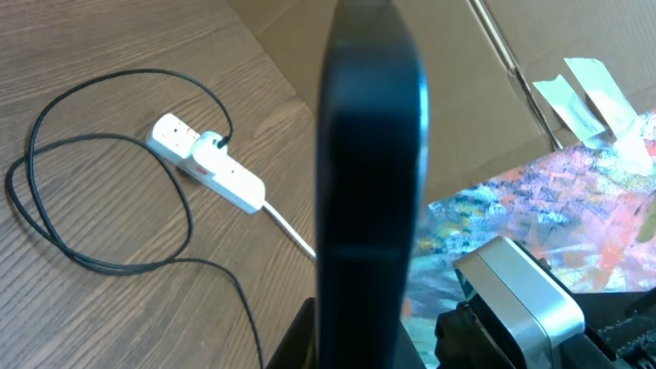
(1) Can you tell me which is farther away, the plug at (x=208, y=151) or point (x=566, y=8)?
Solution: point (x=566, y=8)
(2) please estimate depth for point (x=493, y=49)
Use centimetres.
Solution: approx. 79.0 cm
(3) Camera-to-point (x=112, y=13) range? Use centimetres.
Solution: approx. 59.3 cm
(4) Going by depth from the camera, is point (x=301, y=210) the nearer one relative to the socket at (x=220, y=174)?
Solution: no
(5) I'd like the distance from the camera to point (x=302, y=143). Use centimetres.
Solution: approx. 86.8 cm
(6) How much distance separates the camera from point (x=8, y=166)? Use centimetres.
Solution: approx. 40.2 cm
